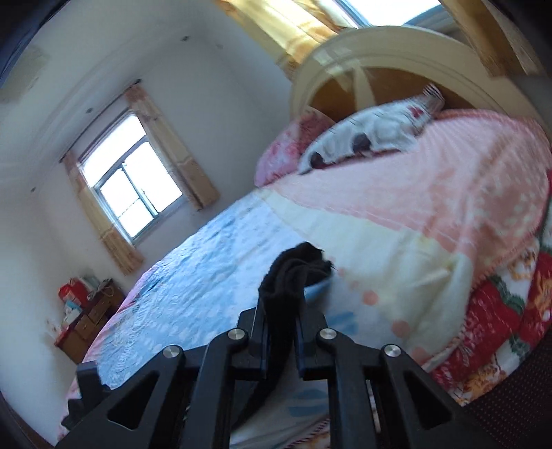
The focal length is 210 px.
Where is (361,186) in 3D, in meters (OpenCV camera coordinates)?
(0.145, -0.089, 0.343)

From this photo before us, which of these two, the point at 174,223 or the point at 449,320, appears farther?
the point at 174,223

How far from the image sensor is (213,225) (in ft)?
4.097

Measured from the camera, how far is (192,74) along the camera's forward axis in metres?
1.815

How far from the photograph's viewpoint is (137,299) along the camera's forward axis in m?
0.857

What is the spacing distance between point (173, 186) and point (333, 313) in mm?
2496

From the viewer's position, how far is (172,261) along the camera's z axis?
1077mm

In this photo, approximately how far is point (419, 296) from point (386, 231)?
0.087 m

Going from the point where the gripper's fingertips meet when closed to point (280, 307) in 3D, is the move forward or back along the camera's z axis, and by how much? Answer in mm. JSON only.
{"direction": "back", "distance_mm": 35}

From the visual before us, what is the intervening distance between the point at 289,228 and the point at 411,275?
12.99 inches

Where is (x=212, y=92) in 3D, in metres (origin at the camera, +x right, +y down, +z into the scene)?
(-0.759, -1.670, 1.946)

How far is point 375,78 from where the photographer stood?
59.7 centimetres

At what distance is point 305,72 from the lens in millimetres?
939

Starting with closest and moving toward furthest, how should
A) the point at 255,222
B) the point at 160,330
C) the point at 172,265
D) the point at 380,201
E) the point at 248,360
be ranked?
the point at 248,360, the point at 380,201, the point at 160,330, the point at 255,222, the point at 172,265

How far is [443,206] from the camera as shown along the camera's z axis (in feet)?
0.470

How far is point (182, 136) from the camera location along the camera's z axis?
2.017 m

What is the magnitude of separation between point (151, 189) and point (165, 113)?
36.47 inches

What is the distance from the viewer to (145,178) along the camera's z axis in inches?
82.77

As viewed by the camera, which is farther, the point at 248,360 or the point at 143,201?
the point at 143,201

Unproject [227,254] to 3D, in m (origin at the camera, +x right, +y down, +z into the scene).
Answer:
(-0.138, 0.045, 0.563)

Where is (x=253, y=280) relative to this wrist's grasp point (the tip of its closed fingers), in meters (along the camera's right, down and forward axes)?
(-0.041, 0.033, 0.206)

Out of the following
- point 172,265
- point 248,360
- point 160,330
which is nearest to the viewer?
point 248,360

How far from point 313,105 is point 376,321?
135.3 centimetres

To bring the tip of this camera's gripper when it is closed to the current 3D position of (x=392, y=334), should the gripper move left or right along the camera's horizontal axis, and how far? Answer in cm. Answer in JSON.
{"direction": "right", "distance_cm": 6.7}

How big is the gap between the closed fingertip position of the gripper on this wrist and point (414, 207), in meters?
0.159

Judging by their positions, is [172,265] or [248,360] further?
[172,265]

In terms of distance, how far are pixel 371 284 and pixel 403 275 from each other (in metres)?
0.026
